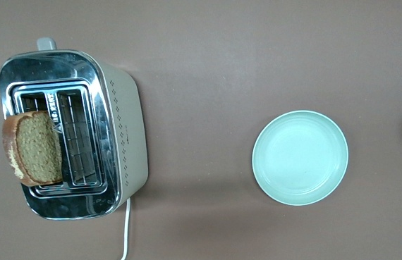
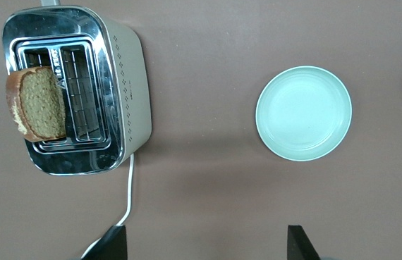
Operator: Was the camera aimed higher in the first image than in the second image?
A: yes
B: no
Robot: A
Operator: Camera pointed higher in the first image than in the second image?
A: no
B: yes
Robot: B
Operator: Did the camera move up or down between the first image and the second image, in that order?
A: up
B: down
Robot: B
